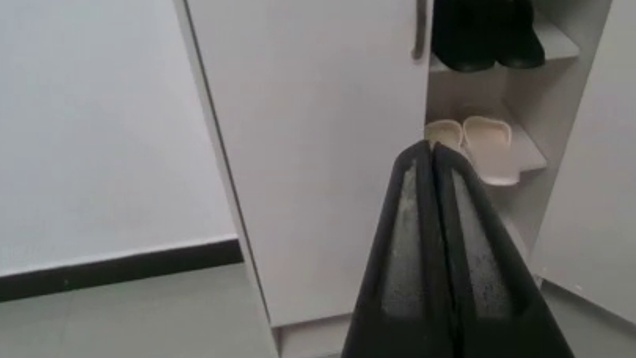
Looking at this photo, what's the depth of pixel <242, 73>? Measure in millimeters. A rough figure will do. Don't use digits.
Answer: Five hundred thirty-seven millimetres.
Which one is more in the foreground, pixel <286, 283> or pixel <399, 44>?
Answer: Pixel <399, 44>.
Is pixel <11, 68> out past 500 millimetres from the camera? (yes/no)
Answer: Yes.
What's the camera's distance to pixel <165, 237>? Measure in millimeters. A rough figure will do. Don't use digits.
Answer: One thousand ninety-five millimetres.
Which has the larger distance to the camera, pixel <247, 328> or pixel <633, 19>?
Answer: Pixel <247, 328>.
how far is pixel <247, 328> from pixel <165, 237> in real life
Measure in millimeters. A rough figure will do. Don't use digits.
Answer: Two hundred forty-eight millimetres.
